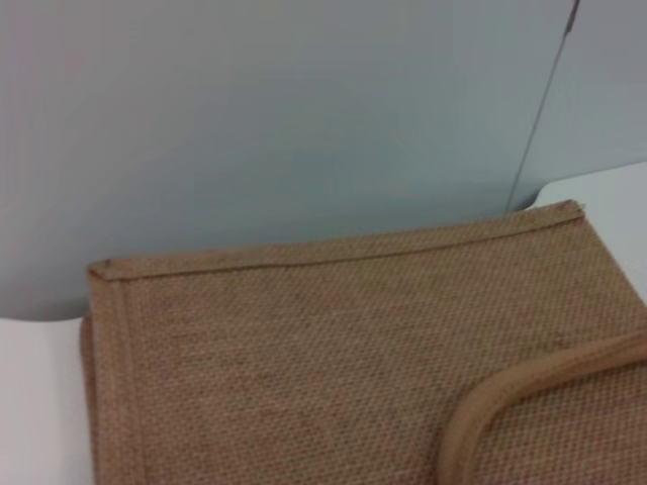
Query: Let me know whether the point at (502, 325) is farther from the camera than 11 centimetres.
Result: Yep
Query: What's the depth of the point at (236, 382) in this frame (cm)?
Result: Roughly 24.2 centimetres
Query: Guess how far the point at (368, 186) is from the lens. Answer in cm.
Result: Roughly 37.2 centimetres
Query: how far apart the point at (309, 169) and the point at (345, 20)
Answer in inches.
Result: Roughly 3.2 inches
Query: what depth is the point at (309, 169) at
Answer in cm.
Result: Roughly 34.2 centimetres
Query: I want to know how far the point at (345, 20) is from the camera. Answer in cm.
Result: Roughly 30.1 centimetres
